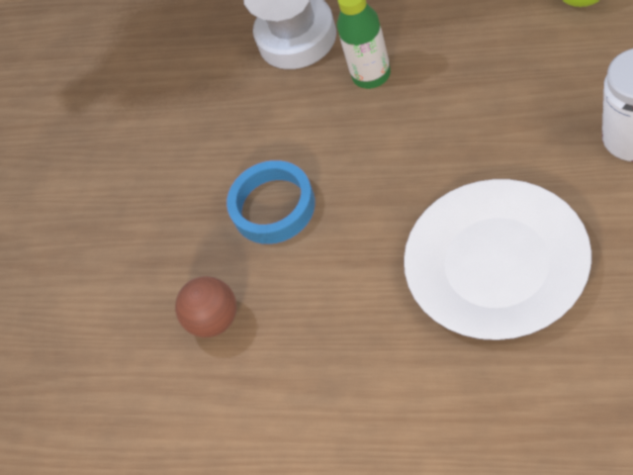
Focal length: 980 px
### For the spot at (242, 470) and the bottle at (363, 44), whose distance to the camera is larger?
The bottle at (363, 44) is further.

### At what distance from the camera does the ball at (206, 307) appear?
Estimated at 100.7 centimeters.

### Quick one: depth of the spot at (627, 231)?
101.4 centimeters from the camera.

